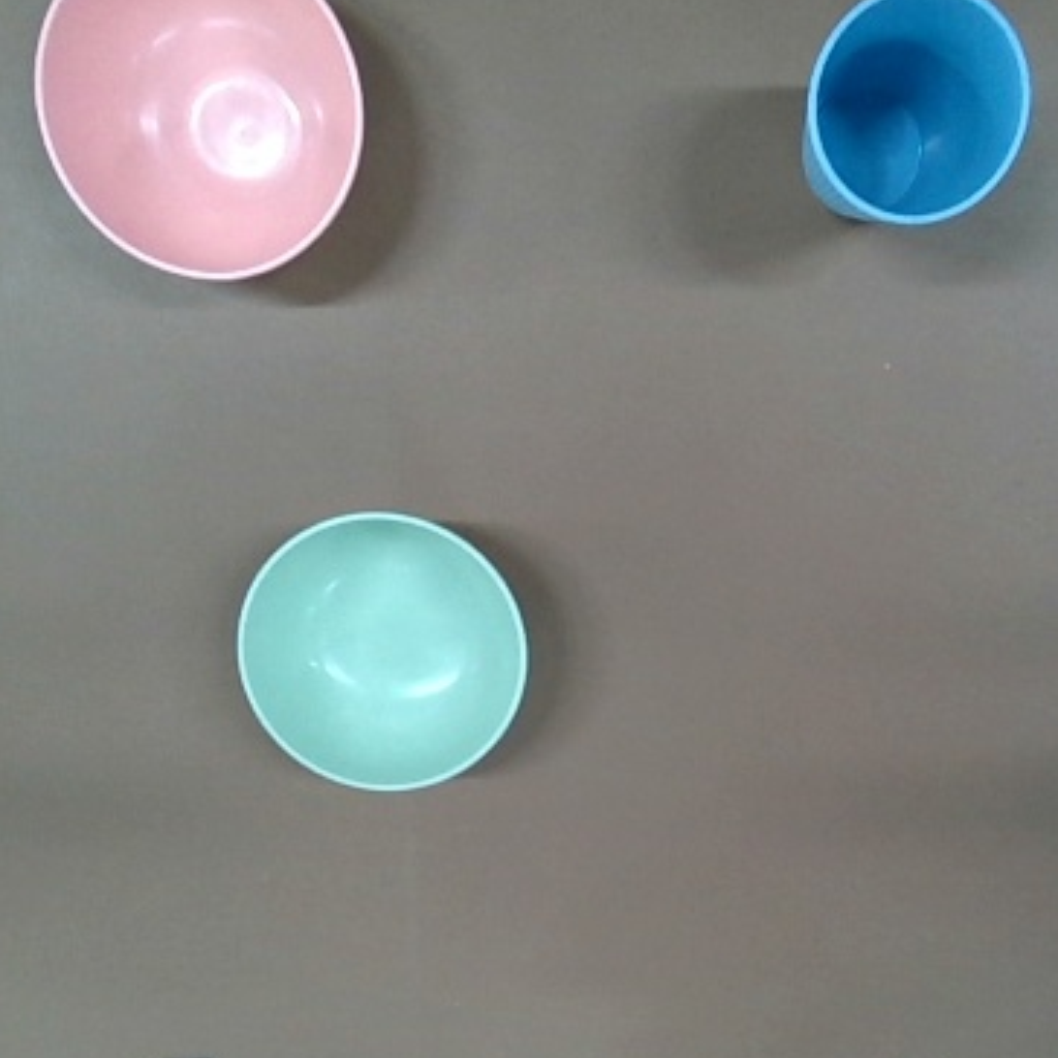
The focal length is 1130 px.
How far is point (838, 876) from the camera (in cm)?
63.0
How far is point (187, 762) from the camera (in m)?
0.608
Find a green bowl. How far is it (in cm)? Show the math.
Pixel: (382, 643)
Endpoints: (239, 651), (524, 651)
Apparent span = 524 − 239 = 285 px
Real span ≈ 13.9 cm
Distance = focal length × real span / apparent span = 1130 × 13.9 / 285 = 55.1 cm
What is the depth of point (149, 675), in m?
0.594
